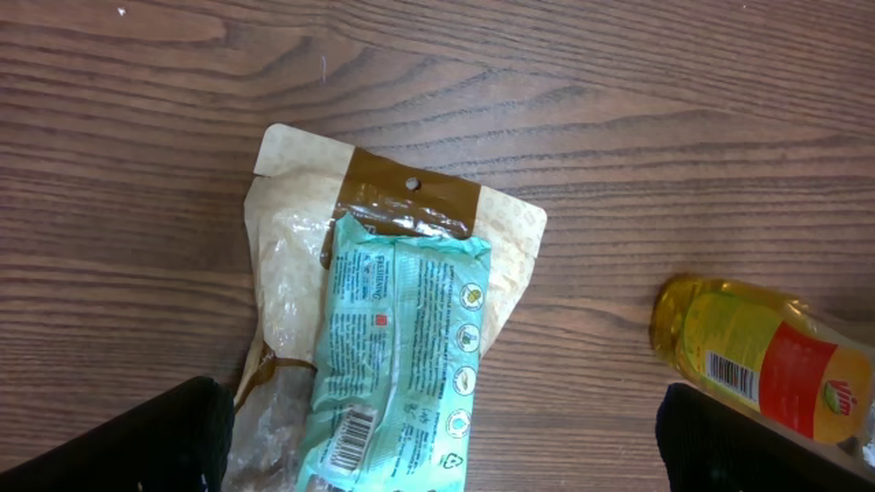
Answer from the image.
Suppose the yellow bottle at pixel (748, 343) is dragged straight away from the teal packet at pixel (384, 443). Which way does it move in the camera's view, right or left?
right
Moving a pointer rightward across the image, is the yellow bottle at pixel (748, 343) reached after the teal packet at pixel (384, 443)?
yes
